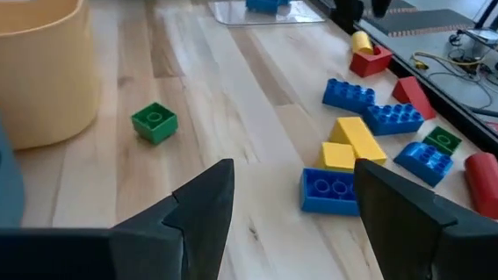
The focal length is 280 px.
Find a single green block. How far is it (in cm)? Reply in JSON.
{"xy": [153, 122], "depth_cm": 27.9}
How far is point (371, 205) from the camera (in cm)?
8.9
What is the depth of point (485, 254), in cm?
4.9
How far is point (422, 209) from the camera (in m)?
0.07
